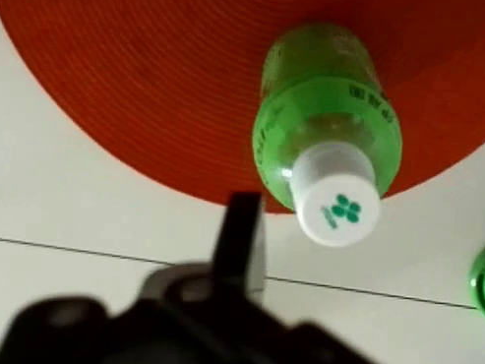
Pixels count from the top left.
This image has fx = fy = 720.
<question>How far is the white cap from me, looking through this camera? A rough figure will do.</question>
<answer>Maybe 262 mm.</answer>
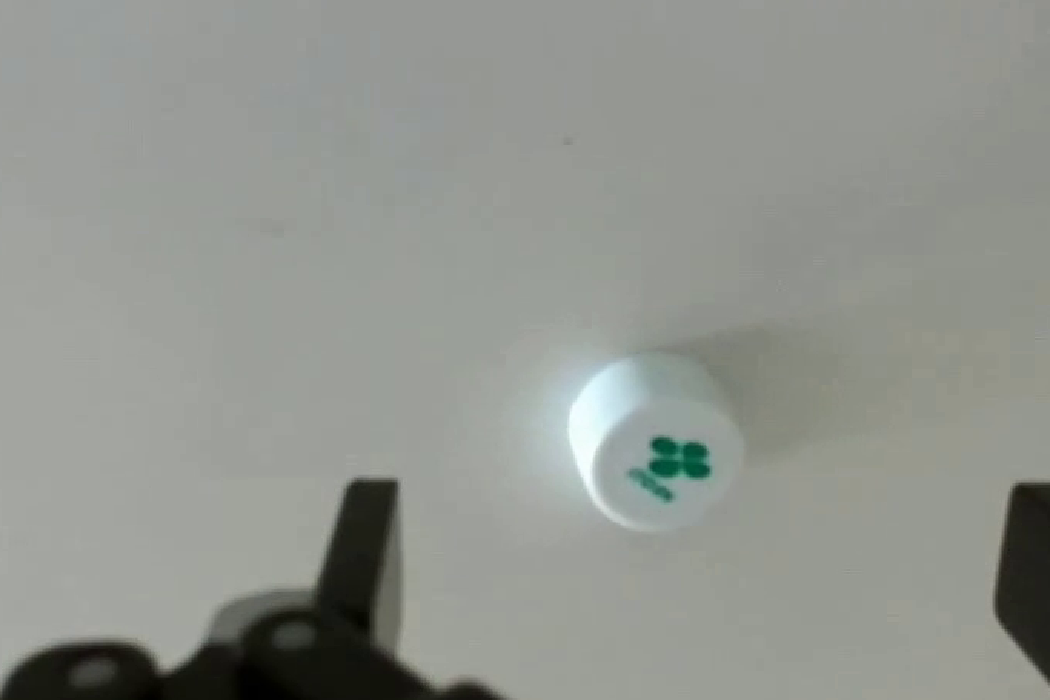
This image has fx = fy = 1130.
<question>How far is the white cap from me, looking through this camera? A rough figure will do.</question>
<answer>Maybe 203 mm.</answer>
